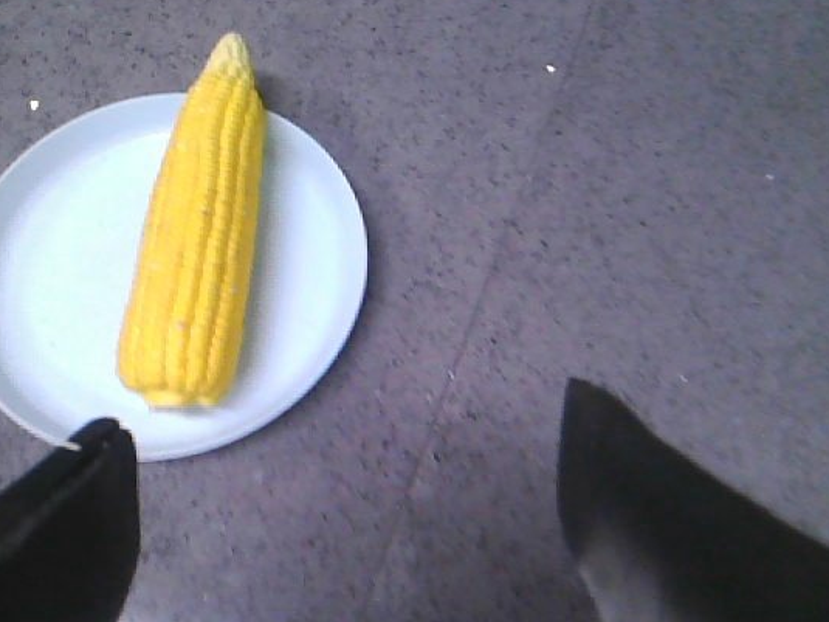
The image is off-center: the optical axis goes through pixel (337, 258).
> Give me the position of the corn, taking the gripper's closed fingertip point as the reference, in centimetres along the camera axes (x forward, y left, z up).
(18.6, 6.3, 1.0)
